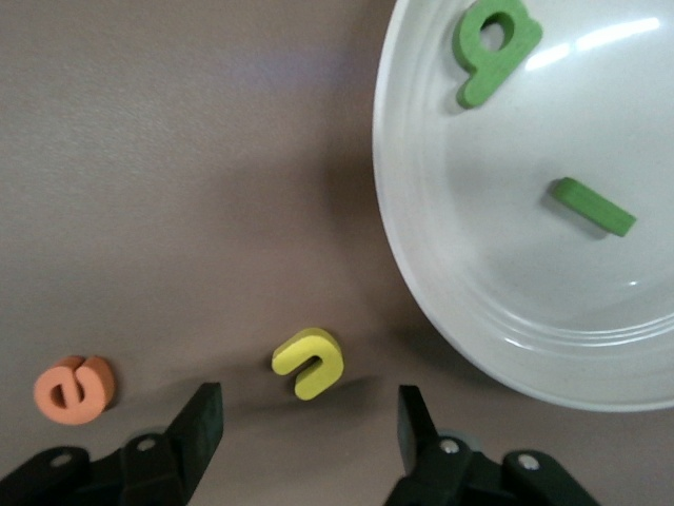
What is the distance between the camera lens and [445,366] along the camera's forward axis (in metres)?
0.169

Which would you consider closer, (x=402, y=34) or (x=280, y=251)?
(x=402, y=34)

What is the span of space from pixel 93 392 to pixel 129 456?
0.058m

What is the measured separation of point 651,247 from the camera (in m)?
0.159

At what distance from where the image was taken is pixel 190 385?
16.3 centimetres

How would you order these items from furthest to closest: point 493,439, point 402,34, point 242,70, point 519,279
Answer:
point 493,439 > point 519,279 > point 242,70 > point 402,34

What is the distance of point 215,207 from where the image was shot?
14.7cm

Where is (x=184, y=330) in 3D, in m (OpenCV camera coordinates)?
(-0.060, 0.029, 0.157)

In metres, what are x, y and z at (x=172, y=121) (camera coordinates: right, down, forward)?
(-0.058, -0.046, 0.140)

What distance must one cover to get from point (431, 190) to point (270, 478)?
0.453 feet

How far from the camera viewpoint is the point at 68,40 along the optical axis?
0.433ft

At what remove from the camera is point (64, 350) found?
15.6 cm

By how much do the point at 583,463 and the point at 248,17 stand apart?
230 mm

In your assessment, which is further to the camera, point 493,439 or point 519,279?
point 493,439

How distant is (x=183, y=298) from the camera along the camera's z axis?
0.154m

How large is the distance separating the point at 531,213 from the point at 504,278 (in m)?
0.026

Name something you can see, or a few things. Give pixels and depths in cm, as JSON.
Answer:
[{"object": "beige plate", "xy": [504, 285], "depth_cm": 15.7}]

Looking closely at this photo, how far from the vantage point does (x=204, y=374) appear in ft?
0.532
